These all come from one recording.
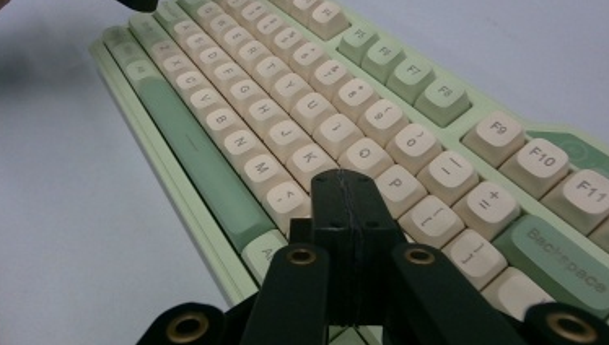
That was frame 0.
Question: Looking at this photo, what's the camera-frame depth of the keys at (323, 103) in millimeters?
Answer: 167

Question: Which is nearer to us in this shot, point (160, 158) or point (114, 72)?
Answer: point (160, 158)

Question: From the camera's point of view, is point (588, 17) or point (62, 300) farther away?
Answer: point (588, 17)

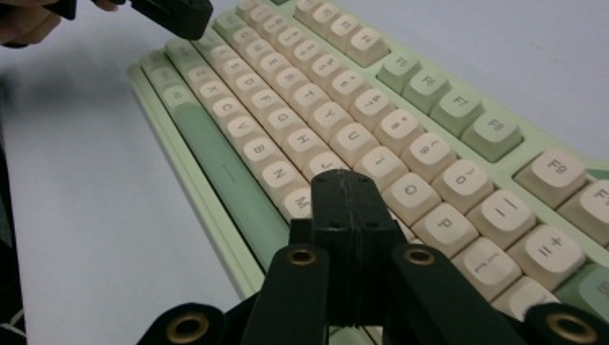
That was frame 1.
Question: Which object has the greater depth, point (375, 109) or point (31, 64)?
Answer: point (31, 64)

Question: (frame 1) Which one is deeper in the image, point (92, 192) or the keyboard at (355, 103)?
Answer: point (92, 192)

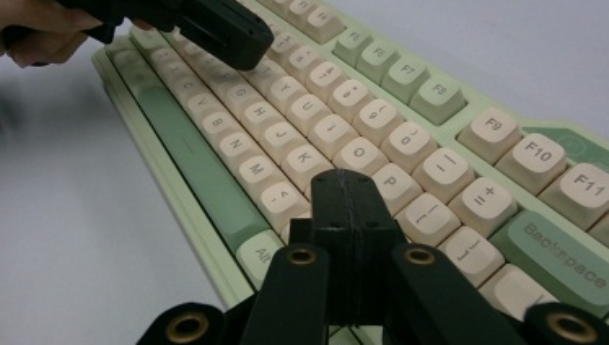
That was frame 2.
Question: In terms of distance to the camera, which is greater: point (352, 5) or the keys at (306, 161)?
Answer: point (352, 5)

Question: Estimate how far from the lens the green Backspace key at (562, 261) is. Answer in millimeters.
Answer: 108

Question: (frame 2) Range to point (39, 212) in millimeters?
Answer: 193

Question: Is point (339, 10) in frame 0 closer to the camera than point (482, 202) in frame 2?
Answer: No.

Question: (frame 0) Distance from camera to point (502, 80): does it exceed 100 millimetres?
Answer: Yes.

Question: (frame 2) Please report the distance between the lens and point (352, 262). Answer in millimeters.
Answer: 74

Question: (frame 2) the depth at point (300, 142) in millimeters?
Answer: 159

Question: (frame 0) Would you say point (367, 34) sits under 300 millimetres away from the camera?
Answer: Yes.

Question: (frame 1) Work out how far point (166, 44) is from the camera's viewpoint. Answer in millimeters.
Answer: 237

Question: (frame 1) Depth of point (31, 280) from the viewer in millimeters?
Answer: 177

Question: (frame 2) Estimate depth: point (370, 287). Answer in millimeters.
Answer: 74

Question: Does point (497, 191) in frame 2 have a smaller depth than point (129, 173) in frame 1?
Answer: Yes.

